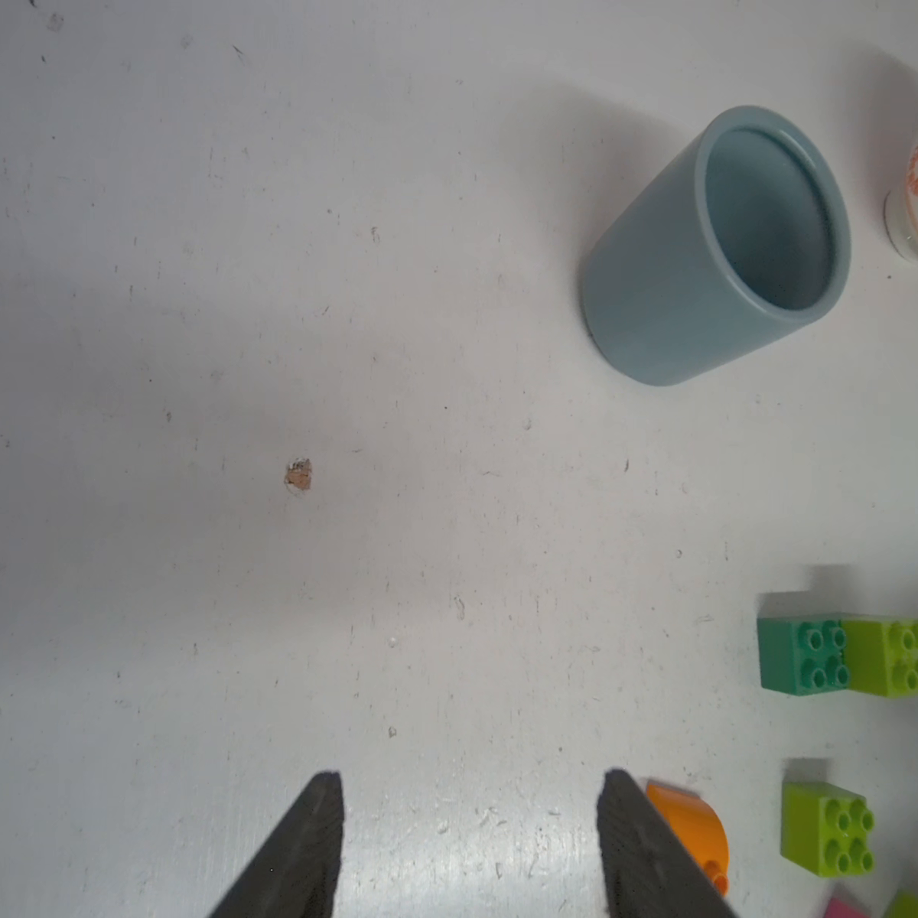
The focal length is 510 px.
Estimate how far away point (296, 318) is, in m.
0.20
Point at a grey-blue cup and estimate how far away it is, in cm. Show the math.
Pixel: (719, 262)
Edges: (646, 188), (790, 332)
Apparent size = √((790 - 646)² + (332 - 188)²) = 204 px
Actual size ≈ 7.3 cm
Depth = focal length × actual size / apparent size = 510 × 7.3 / 204 = 18.2 cm
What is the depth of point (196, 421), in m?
0.18
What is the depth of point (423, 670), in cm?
19.7
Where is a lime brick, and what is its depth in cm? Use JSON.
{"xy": [826, 814], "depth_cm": 23.7}
